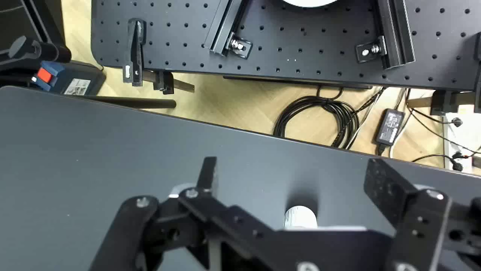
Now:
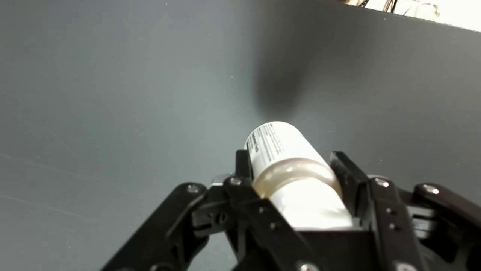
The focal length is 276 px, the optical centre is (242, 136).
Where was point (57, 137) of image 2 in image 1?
hidden
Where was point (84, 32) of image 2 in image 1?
[171, 161]
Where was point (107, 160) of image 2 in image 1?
hidden
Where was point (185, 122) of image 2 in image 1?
hidden
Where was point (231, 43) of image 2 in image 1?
[262, 170]
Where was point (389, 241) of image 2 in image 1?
on the gripper
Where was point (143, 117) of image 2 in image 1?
hidden
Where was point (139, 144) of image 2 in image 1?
hidden
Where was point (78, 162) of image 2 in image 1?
hidden
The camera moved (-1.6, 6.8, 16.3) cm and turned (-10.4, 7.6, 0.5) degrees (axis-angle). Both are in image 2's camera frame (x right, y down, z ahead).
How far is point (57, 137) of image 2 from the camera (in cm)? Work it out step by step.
Match in image 1: hidden, so can't triangulate
Depth ≈ 32.8 cm
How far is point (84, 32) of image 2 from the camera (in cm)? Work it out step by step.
Match in image 1: (171, 161)
Lens distortion: small
Without the rotation = (171, 161) rotated by (10.4, -7.6, -0.5) degrees = (130, 111)
Shift in y = 111 − 32 = 79 px
Pixels from centre = 111 − 136 = -25 px
Depth = (focal length × move down − pixels from centre × move ahead) / shift = (276 × 6.8 − (-25) × 16.3) / 79 = (1876.8 − (-407.5)) / 79 = 2284.3 / 79 = 28.9 cm
